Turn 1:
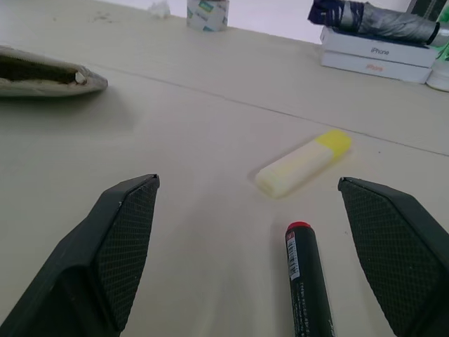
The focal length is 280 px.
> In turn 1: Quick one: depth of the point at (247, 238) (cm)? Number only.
16.5
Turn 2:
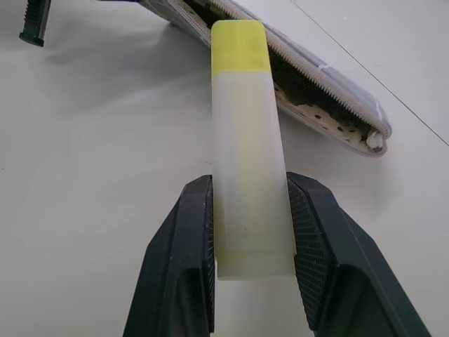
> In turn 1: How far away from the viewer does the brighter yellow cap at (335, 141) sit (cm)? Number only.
24.7
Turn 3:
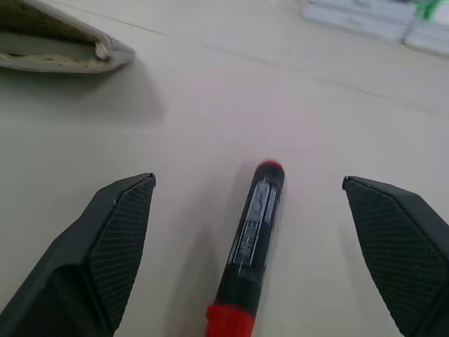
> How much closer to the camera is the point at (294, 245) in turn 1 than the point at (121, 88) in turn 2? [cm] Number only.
4.3
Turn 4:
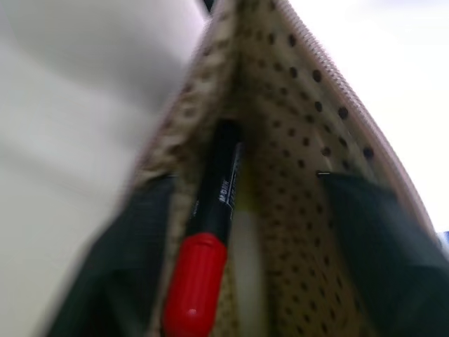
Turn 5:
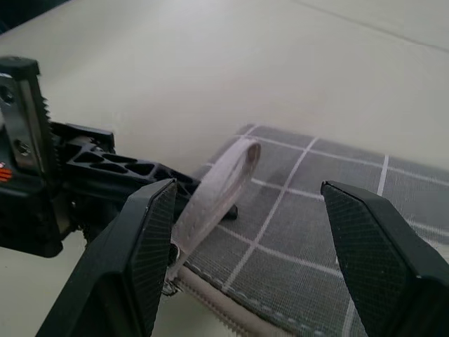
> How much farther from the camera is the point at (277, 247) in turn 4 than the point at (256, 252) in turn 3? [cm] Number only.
2.7
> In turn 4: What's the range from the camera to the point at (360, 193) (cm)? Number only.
7.8
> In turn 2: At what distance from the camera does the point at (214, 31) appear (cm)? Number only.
11.3
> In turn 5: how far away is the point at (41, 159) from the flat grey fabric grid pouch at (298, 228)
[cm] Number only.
12.2
